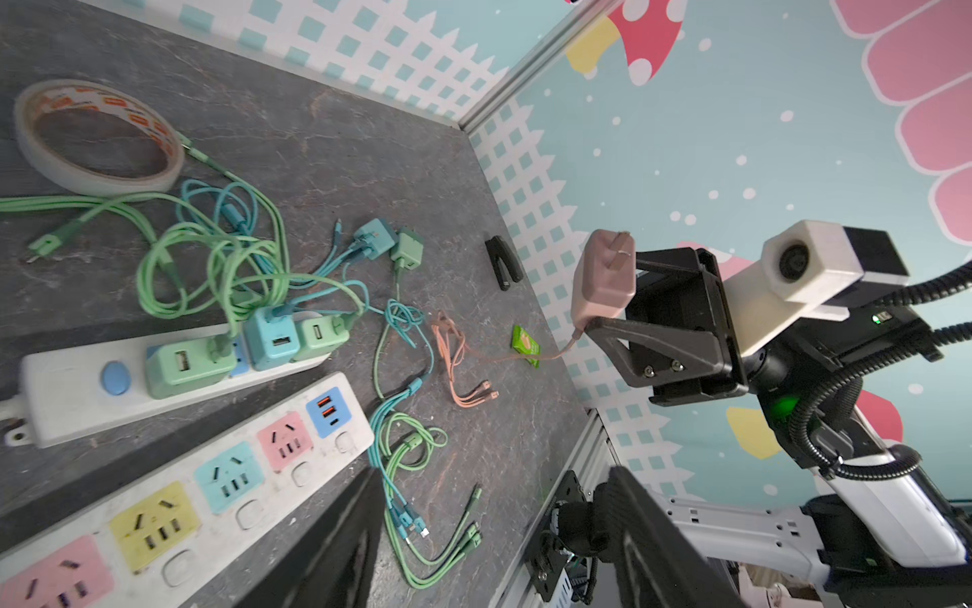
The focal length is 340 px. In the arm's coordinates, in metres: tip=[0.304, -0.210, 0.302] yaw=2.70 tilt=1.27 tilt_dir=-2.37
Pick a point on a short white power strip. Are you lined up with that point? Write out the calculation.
Short white power strip: at (143, 547)
Where the gripper would land if it went straight down: (212, 533)
Offset right in the picture ≈ -0.033 m
Offset up in the picture ≈ -0.008 m
Picture right, in the arm's axes = (cos(yaw), sin(yaw)) = (cos(2.70), sin(2.70)) = (-0.904, 0.427)
Picture up, in the arm's axes = (-sin(yaw), cos(yaw)) = (-0.427, -0.904)
Move = offset right × picture right + offset up × picture up = -0.033 × (-0.904, 0.427) + (-0.008) × (-0.427, -0.904) = (0.033, -0.007) m
Goal = tip + move = (0.304, -0.210) + (0.033, -0.007) = (0.337, -0.217) m
Distance to move = √(0.033² + (-0.007)²) = 0.034 m
Lined up (within 0.02 m)? 0.034 ≥ 0.02, so no
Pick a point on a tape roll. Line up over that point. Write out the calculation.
Tape roll: at (99, 186)
Where the gripper would land if it went straight down: (212, 533)
Offset right in the picture ≈ -0.160 m
Offset up in the picture ≈ 0.202 m
Picture right, in the arm's axes = (cos(yaw), sin(yaw)) = (cos(2.70), sin(2.70)) = (-0.904, 0.427)
Picture up, in the arm's axes = (-sin(yaw), cos(yaw)) = (-0.427, -0.904)
Move = offset right × picture right + offset up × picture up = -0.160 × (-0.904, 0.427) + 0.202 × (-0.427, -0.904) = (0.058, -0.251) m
Goal = tip + move = (0.304, -0.210) + (0.058, -0.251) = (0.362, -0.461) m
Distance to move = √(0.058² + (-0.251)²) = 0.258 m
Lined up to begin with (within 0.02 m)? 0.258 ≥ 0.02, so no
